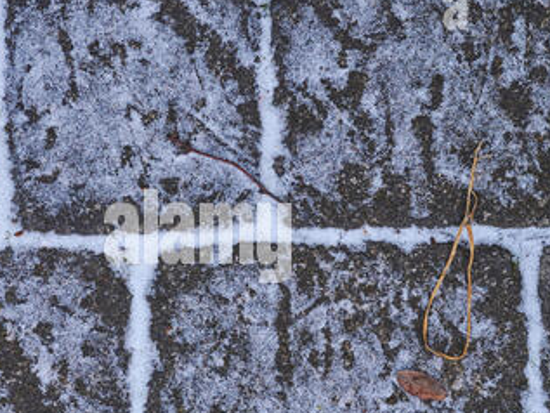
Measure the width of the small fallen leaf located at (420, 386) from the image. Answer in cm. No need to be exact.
Just about 1 cm.

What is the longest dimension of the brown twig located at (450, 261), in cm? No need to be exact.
I make the brown twig located at (450, 261) about 11 cm.

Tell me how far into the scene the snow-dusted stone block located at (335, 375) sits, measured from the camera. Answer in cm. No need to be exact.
About 41 cm from the camera.

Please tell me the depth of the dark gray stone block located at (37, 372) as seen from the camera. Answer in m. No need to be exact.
Roughly 0.40 m.

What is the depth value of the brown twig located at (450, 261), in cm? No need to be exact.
Approximately 41 cm.

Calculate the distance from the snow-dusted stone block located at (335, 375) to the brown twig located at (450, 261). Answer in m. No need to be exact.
0.08 m or so.

